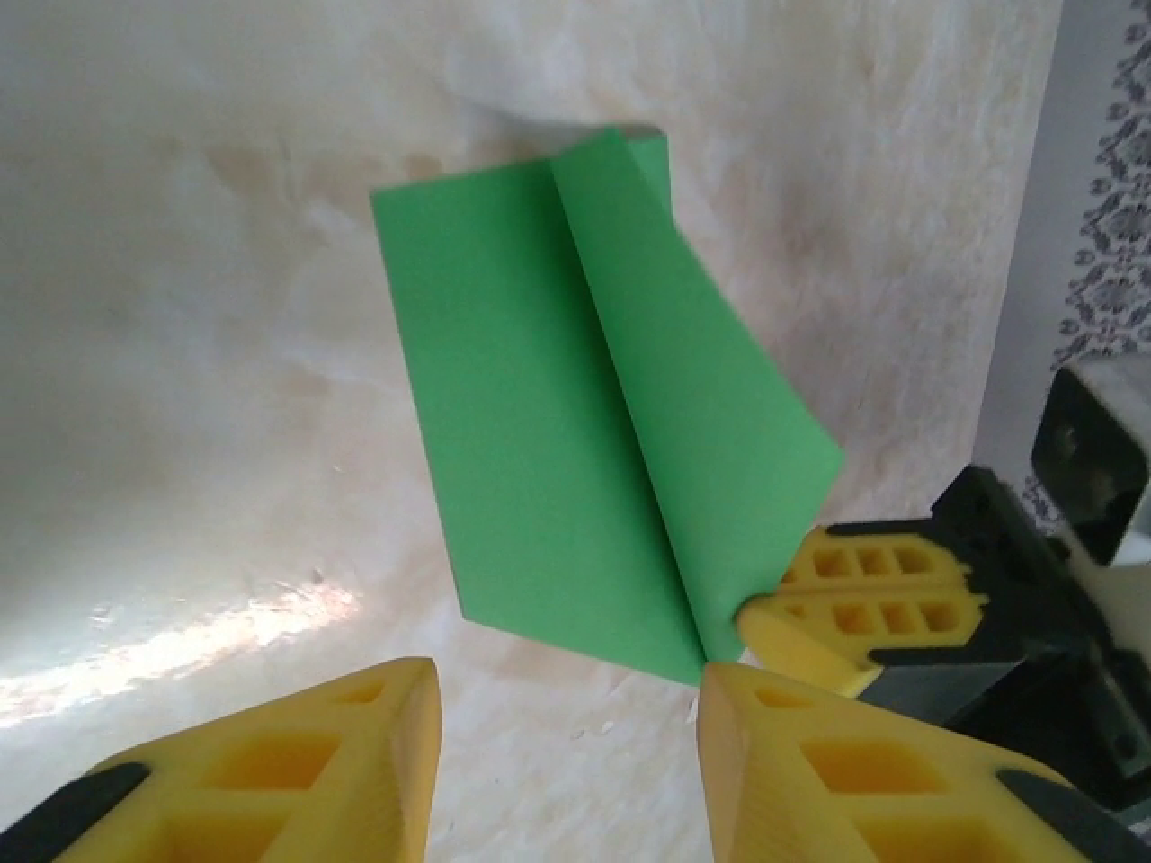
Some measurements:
> Give your best guess for how wide the close green paper is. (in centimetres) Reply in plain English.
About 7.7 cm, judging by the image.
> I want to know how far the close green paper is from the camera. (in centimetres) Reply in plain English.
The close green paper sits about 20.7 cm away.
